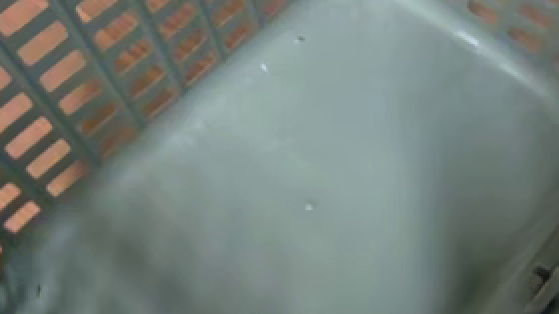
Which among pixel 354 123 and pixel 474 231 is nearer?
pixel 474 231

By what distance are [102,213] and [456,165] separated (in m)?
0.236

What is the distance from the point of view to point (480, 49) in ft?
1.521

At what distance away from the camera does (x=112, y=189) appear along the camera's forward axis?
449 mm

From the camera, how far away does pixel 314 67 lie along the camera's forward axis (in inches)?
18.74

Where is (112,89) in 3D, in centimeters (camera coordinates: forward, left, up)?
(41.0, 9.8, 4.1)

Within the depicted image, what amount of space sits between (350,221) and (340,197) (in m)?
0.018

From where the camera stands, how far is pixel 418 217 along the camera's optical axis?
41.7 centimetres

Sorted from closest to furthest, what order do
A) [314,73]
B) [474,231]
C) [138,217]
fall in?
[474,231] < [138,217] < [314,73]

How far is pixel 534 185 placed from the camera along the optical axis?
16.34 inches

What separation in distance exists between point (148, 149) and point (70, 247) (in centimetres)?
8.0

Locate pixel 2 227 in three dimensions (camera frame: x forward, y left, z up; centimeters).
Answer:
(42.2, 16.6, -4.3)

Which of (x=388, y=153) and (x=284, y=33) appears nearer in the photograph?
(x=388, y=153)

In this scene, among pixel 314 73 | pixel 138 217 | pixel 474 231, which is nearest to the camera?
pixel 474 231

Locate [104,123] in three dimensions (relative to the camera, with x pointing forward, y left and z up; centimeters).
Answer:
(42.2, 10.6, 2.1)

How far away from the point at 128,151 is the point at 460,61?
0.241 meters

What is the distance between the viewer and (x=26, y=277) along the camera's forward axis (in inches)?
16.93

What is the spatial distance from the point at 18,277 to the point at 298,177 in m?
0.185

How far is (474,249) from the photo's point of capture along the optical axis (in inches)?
15.82

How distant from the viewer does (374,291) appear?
1.309 feet

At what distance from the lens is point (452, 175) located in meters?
0.426

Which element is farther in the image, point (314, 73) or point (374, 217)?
point (314, 73)

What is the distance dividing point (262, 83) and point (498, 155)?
174 millimetres
